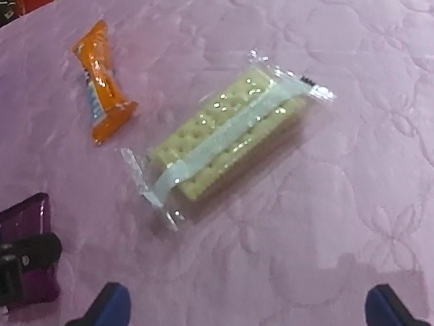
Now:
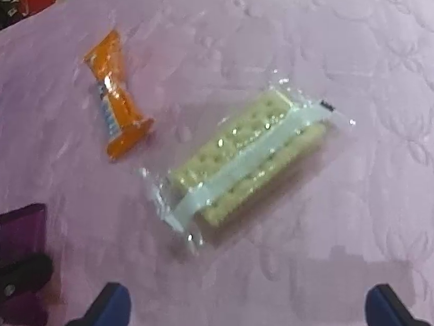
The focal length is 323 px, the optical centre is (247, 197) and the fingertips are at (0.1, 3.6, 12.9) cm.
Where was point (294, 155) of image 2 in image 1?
[273, 128]
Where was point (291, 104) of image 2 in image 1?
[270, 80]
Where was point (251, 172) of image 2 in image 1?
[229, 146]
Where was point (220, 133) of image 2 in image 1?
[201, 110]
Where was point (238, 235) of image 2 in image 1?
[217, 210]
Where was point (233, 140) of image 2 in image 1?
[213, 117]
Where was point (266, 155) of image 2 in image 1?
[245, 128]
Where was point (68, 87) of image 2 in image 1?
[57, 81]
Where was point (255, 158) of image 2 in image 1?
[234, 132]
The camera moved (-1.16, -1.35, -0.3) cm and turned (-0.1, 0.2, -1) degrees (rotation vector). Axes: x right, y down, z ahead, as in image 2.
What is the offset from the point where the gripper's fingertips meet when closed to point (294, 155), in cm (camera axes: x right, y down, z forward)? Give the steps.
Same point in image 1: (273, 128)
Lens distortion: small
With the camera's turn undone = (273, 128) rotated by (0.1, -0.2, 1) degrees = (273, 128)
Parallax in y = 128 - 155 = -27 px
Pixels from centre = 128 - 197 = -69 px
Depth = (focal length × move down - pixels from centre × move ahead) / parallax = (323 × (-1.35) - (-69) × (-0.3)) / (-27) = (-436.05 - 20.7) / (-27) = -456.75 / (-27) = 16.9 cm
Right of the camera = (x - centre x) × depth / focal length = (294 - 247) × 16.9 / 323 = 2.5 cm
Down from the camera = (y - centre y) × depth / focal length = (155 - 197) × 16.9 / 323 = -2.2 cm
From the fingertips = (right, down, depth) - fingertips = (2.5, -2.2, 16.9) - (0.1, 3.6, 12.9) = (2.4, -5.8, 4.0) cm
Between the fingers? no
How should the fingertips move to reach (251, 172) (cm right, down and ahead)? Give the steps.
Same point in image 1: (229, 146)
Lens distortion: small
With the camera's turn undone = (229, 146) rotated by (0.1, -0.2, 1) degrees = (229, 145)
Parallax in y = 145 - 172 = -27 px
Pixels from centre = 145 - 197 = -52 px
Depth = (focal length × move down - pixels from centre × move ahead) / parallax = (323 × (-1.35) - (-52) × (-0.3)) / (-27) = (-436.05 - 15.6) / (-27) = -451.65 / (-27) = 16.7 cm
Right of the camera = (x - centre x) × depth / focal length = (251 - 247) × 16.7 / 323 = 0.2 cm
Down from the camera = (y - centre y) × depth / focal length = (172 - 197) × 16.7 / 323 = -1.3 cm
From the fingertips = (right, down, depth) - fingertips = (0.2, -1.3, 16.7) - (0.1, 3.6, 12.9) = (0.1, -4.9, 3.8) cm
Between the fingers? no
